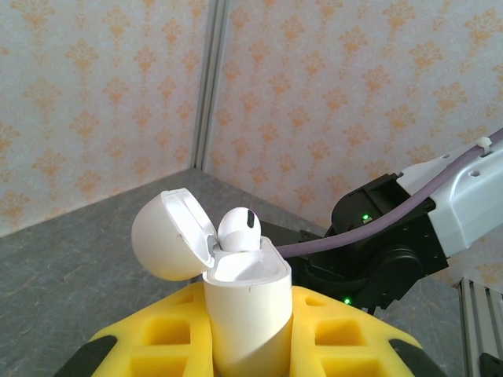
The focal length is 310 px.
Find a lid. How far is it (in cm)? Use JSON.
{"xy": [174, 233], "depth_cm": 6.4}
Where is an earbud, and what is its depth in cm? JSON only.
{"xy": [240, 232], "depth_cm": 9.1}
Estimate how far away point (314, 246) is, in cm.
20.6
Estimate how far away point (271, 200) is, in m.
0.858
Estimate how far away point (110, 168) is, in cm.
68.3
